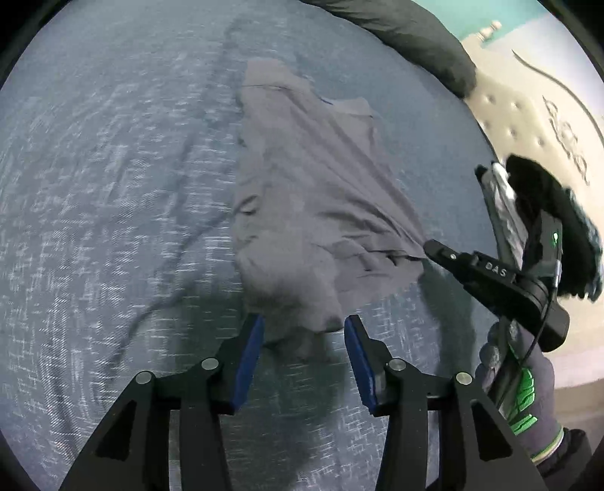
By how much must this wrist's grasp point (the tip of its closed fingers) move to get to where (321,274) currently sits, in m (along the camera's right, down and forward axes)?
(0.012, -0.024, 0.033)

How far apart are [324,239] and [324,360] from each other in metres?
0.093

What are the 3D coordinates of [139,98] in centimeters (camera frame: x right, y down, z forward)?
(-14.8, -14.2, 13.1)

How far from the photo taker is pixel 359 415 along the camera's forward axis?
0.537 feet

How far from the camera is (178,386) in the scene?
0.214ft

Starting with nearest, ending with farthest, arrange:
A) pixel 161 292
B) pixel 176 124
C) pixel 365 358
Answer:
pixel 365 358
pixel 161 292
pixel 176 124

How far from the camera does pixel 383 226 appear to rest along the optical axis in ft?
0.710

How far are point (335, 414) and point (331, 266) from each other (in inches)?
4.73

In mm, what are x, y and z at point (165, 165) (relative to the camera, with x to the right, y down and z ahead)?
(-103, -69, 140)

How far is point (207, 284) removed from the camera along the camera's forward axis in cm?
14.4

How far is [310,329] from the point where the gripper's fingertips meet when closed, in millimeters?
27

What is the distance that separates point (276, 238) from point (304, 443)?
0.156 metres

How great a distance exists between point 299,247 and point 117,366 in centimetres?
15.0

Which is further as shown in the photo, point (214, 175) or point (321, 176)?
point (321, 176)

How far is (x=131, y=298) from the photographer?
11.6 centimetres

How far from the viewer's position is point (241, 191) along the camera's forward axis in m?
0.160

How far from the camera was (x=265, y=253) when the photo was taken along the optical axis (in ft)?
0.487

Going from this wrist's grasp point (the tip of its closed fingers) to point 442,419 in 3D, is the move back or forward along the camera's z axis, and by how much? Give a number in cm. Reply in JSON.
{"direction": "back", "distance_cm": 7.3}

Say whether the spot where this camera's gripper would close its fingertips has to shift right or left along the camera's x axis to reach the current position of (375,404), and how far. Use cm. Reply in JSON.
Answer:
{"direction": "right", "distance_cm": 2.3}

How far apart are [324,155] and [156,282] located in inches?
6.98

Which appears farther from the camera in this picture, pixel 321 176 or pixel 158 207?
pixel 321 176

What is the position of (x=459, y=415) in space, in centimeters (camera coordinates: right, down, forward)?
(4.7, 4.8, 4.7)

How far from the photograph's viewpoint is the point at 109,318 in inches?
4.14

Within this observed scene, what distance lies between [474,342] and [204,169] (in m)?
0.408

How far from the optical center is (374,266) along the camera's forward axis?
207 mm

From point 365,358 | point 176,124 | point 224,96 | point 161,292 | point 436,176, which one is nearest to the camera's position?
point 365,358

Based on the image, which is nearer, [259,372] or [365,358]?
[365,358]
